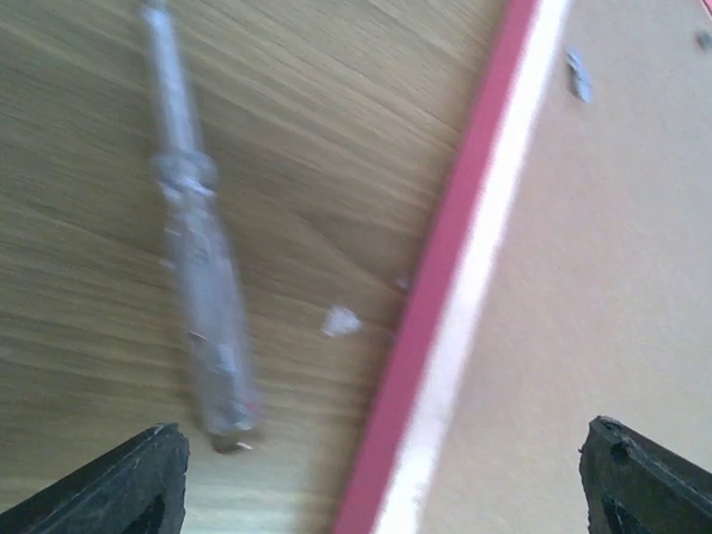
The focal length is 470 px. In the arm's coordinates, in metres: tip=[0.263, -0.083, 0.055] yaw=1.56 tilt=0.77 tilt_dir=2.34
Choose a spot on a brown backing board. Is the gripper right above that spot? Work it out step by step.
Brown backing board: pixel (625, 307)
Going straight down, the gripper lands at: (291, 411)
Error right in the picture ≈ 0.174 m
Error up in the picture ≈ 0.029 m
Picture right, in the arm's axes = (cos(yaw), sin(yaw)) = (cos(1.56), sin(1.56)) = (0.011, 1.000)
Picture up, in the arm's axes = (-sin(yaw), cos(yaw)) = (-1.000, 0.011)
Move = error right × picture right + error up × picture up = 0.174 × (0.011, 1.000) + 0.029 × (-1.000, 0.011) = (-0.027, 0.174) m
Goal = tip + move = (0.263, -0.083) + (-0.027, 0.174) = (0.236, 0.091) m
Length of the move = √((-0.027)² + 0.174²) = 0.176 m
Lined up (within 0.02 m)? 0.176 ≥ 0.02, so no
